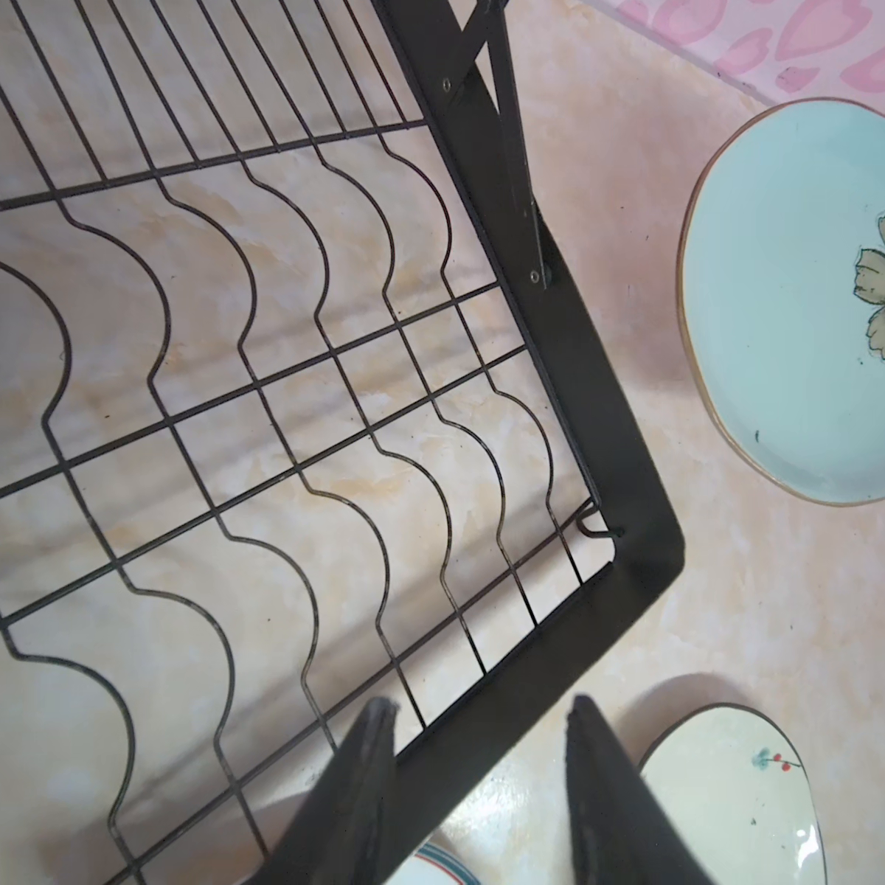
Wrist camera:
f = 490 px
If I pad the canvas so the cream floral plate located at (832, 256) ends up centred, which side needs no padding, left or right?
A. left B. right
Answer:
A
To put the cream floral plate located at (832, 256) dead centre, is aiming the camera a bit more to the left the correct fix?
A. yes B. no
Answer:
B
